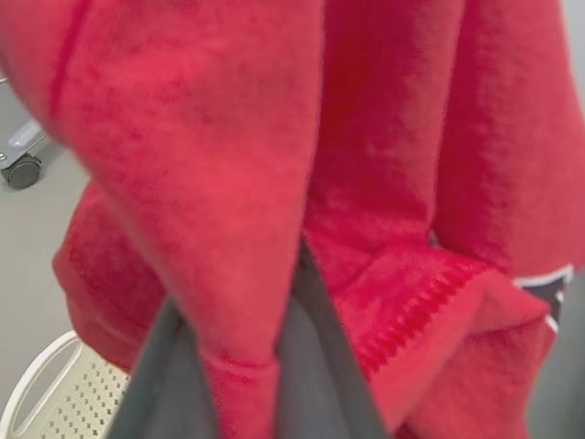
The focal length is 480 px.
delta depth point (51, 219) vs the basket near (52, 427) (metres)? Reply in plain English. 0.295m farther.
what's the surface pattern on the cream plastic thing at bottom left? rows of small holes
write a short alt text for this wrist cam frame Close-up of a red garment hanging in front of the camera, with a grey floor behind it.
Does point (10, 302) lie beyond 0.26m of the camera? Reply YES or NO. YES
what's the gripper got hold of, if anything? a piece of red fabric
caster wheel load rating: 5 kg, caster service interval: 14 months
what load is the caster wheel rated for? The caster wheel is rated for 5 kg.
